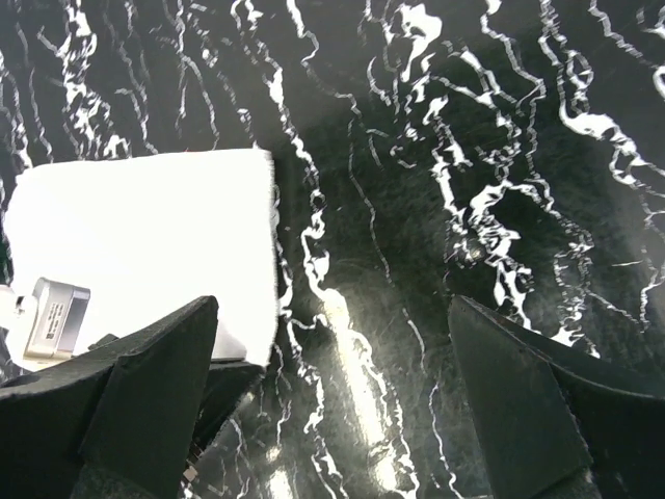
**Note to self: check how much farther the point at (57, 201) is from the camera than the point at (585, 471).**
Around 36.7 centimeters

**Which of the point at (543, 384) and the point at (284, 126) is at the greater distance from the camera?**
The point at (284, 126)

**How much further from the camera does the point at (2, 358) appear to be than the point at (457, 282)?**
Around 18.3 centimeters

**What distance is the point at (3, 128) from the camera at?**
Around 47.1 centimeters

